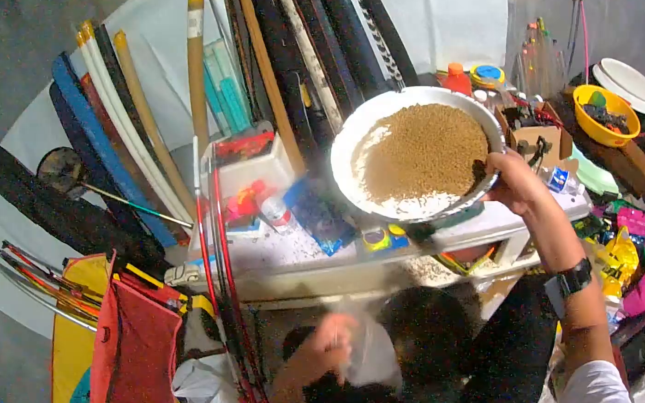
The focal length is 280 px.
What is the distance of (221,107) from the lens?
107.0 centimetres

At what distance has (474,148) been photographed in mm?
372

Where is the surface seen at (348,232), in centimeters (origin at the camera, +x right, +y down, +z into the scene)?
(6.8, 8.1, 73.9)

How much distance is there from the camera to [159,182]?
117.7cm

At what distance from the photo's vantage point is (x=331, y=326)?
40.6cm

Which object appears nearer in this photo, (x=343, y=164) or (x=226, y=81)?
(x=343, y=164)

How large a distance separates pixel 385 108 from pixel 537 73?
917 mm

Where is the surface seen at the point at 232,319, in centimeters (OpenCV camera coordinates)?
(-28.6, 35.9, 79.0)

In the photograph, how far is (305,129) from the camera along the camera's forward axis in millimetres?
828

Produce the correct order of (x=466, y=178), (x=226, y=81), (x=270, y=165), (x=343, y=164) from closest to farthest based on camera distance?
(x=466, y=178) < (x=343, y=164) < (x=270, y=165) < (x=226, y=81)

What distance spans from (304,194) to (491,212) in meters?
0.520

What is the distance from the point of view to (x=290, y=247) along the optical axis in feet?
2.549

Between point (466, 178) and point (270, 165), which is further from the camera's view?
point (270, 165)

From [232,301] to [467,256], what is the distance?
2.449 ft

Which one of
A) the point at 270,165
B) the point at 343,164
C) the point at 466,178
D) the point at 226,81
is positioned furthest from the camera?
the point at 226,81

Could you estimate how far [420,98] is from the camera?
1.560ft

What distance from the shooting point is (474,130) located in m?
0.387

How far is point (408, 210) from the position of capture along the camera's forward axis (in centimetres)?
38.7

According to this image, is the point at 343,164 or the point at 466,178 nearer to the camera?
the point at 466,178

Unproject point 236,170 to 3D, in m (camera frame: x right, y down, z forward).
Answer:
(-0.265, -0.094, 0.838)

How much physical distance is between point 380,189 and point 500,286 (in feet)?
2.677

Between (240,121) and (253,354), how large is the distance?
2.727 feet

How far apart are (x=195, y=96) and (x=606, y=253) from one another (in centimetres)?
170.2
